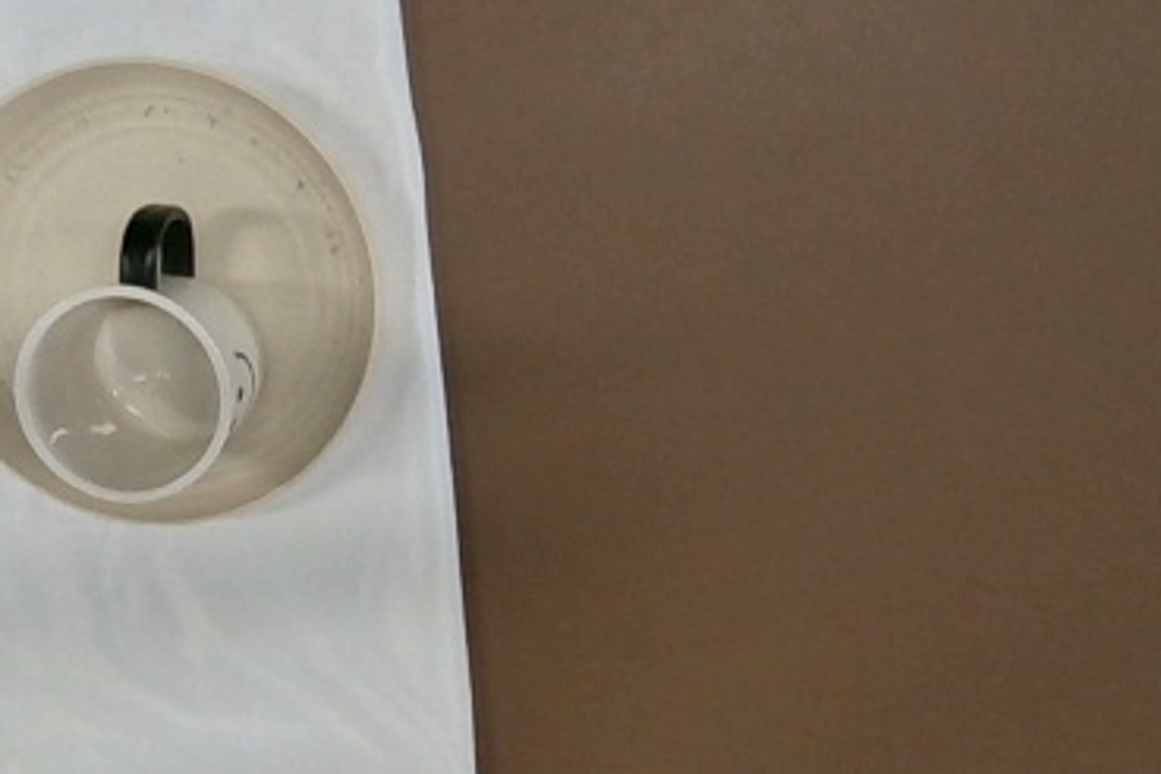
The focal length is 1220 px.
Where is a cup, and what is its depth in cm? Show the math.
Pixel: (140, 369)
Endpoints: (52, 471), (222, 290)
Apparent size = sqrt((222 - 52)^2 + (471 - 290)^2) = 248 px
Real size ≈ 11.3 cm
Depth = focal length * real size / apparent size = 1220 * 11.3 / 248 = 55.6 cm
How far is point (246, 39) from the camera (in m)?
0.579
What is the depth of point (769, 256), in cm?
59.3
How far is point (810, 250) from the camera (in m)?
0.592
